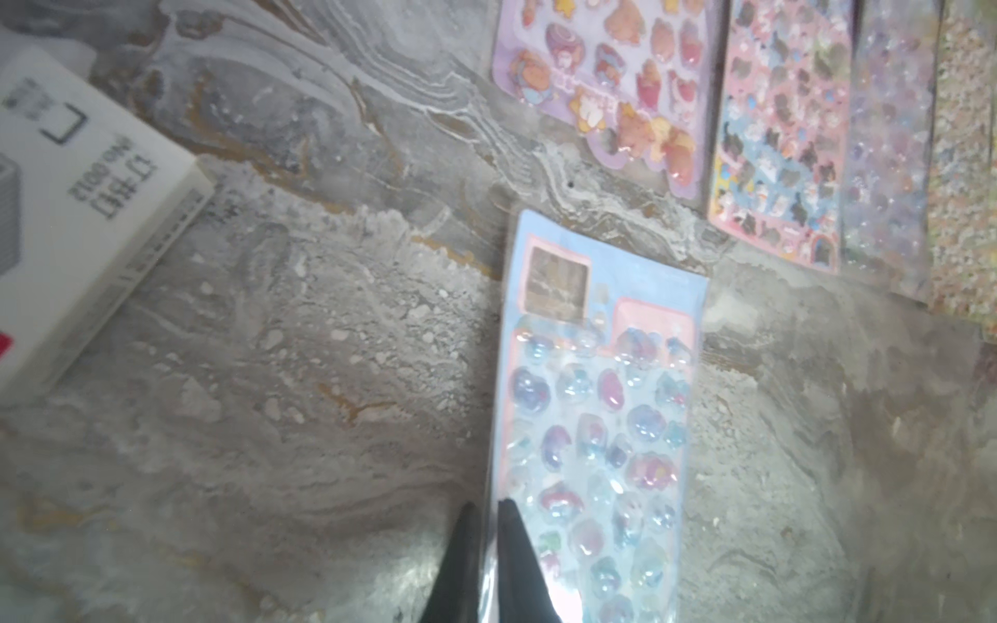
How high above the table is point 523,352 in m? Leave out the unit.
0.000
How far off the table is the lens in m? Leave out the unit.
0.103
